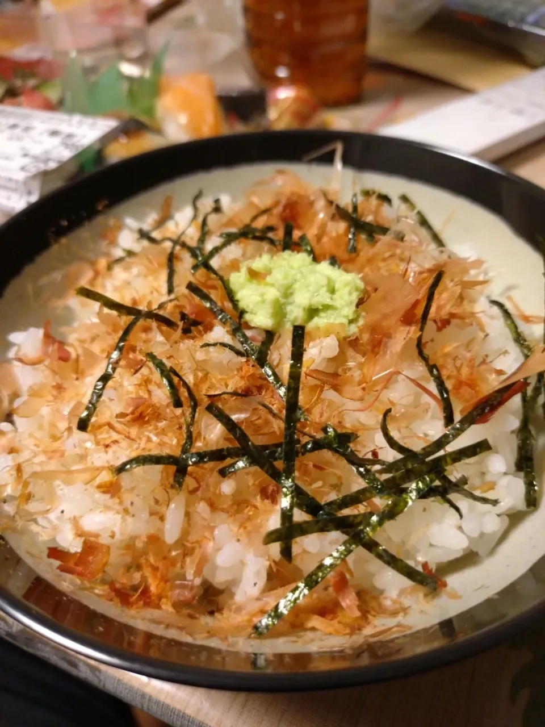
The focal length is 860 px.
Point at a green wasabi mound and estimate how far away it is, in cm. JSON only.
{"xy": [296, 291], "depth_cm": 20.1}
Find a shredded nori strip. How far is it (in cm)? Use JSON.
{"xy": [291, 435], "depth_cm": 17.3}
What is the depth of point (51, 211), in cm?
23.1
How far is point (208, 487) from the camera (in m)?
0.17
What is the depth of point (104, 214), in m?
0.24
